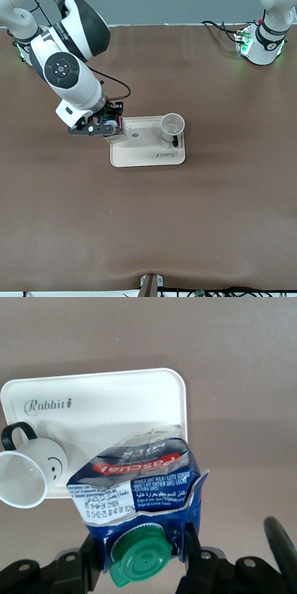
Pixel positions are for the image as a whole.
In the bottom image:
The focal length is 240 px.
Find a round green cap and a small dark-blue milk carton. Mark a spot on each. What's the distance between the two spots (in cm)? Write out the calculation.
Round green cap: at (141, 560), depth ≈ 12.8 cm
Small dark-blue milk carton: at (140, 489), depth ≈ 12.3 cm
Gap in the image plane ≈ 3.9 cm
Depth gap = 12.8 - 12.3 = 0.5 cm
Distance = sqrt(gap in the image plane^2 + depth gap^2) = sqrt(3.9^2 + 0.5^2) = 3.9 cm
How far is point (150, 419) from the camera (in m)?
0.397
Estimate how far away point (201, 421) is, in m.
0.396
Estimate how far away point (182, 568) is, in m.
0.505
